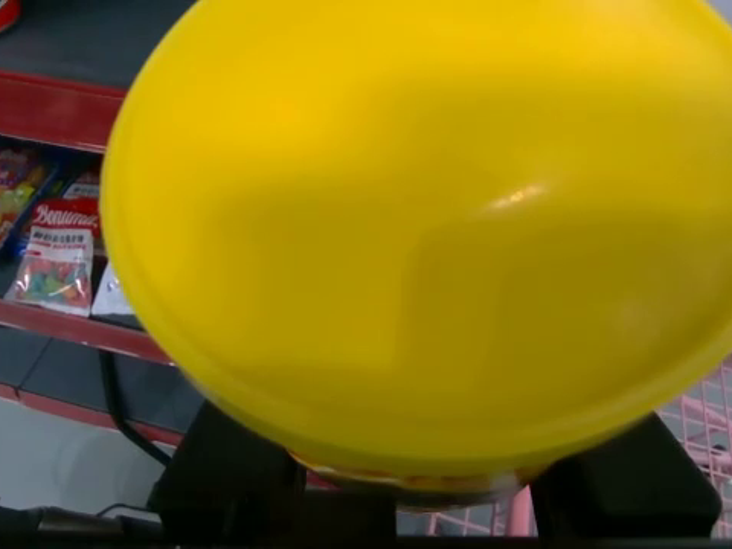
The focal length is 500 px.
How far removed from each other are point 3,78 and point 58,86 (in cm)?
3.6

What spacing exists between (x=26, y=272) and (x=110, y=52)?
1.781 feet

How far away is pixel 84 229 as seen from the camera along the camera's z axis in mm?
697

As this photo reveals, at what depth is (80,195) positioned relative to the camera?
2.455 ft

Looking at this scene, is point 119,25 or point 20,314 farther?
point 20,314

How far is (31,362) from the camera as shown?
1084mm

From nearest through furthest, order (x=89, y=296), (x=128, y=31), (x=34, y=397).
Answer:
(x=128, y=31) → (x=89, y=296) → (x=34, y=397)

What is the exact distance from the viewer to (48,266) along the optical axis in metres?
0.700

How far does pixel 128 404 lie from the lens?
104.0 cm

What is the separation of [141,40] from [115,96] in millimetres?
46

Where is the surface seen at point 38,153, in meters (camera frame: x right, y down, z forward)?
(-0.524, -0.194, 0.800)

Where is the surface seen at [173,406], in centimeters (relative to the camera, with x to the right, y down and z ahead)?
(-39.9, 27.4, 103.7)

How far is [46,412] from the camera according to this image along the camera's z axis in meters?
1.072

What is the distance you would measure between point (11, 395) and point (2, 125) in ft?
3.280

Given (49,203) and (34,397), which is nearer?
(49,203)

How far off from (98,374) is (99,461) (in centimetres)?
18.1

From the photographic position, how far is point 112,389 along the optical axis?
3.399 feet

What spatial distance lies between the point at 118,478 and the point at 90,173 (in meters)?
0.637

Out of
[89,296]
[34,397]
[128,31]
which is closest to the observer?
[128,31]

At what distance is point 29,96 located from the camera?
0.290 metres

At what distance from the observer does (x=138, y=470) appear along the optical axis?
1.041m

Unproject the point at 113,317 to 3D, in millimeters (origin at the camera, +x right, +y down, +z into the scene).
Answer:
(-345, 60, 685)
